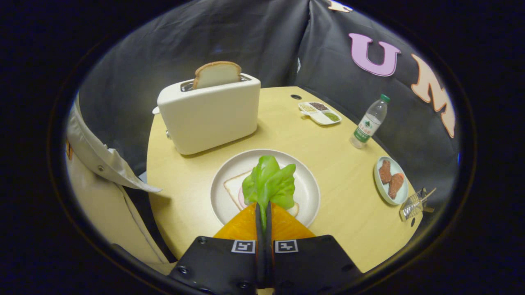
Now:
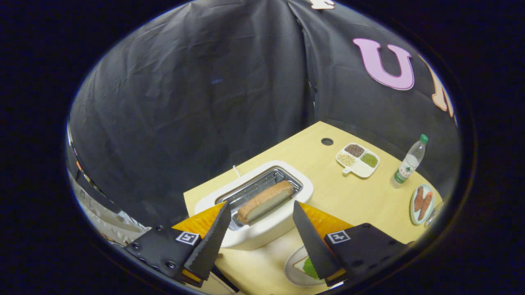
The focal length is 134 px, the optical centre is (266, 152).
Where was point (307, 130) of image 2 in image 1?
[281, 87]
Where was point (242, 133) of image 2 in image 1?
hidden
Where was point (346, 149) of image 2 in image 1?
[310, 103]
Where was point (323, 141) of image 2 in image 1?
[292, 96]
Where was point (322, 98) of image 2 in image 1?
[305, 69]
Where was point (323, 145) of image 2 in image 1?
[291, 97]
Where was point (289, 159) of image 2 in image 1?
hidden
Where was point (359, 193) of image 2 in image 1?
[313, 133]
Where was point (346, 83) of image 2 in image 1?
[329, 60]
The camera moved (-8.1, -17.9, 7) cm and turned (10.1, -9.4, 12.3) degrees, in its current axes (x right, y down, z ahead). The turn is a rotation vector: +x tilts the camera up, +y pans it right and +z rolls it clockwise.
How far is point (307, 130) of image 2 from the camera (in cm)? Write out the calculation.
Match in image 1: (281, 87)
Lens distortion: too large to triangulate
Depth ≈ 64.4 cm
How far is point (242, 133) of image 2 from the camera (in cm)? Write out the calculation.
Match in image 1: hidden, so can't triangulate
Depth ≈ 70.9 cm
